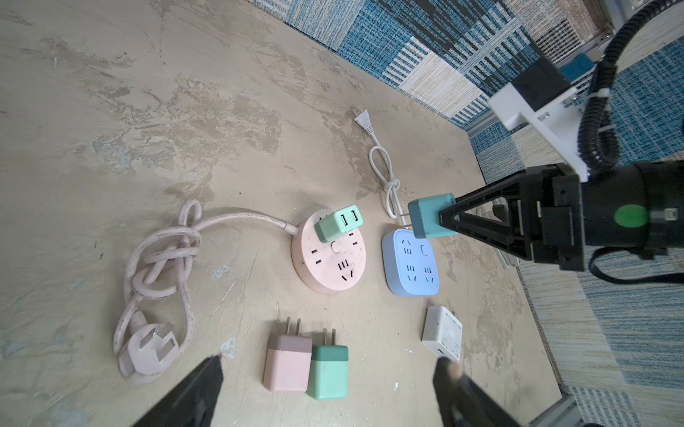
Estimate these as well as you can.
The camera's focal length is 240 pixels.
Operator: in gripper frame, up/down to the green plug at x=328, y=372? (in centimeters)
Robot: down by 17.1
Operator: How far must I translate sideways so my jaws align with the teal plug at x=345, y=220? (in centimeters)
Robot: right by 2.2
Operator: What forward advance puts the fingertips level with the teal plug at x=345, y=220? (in centimeters) Just the number.
Robot: 17.8
Operator: find the forward offset of the green plug at x=328, y=372 from the fingertips along the gripper's axis
(in centimeters) Just the number.
Robot: 9.0
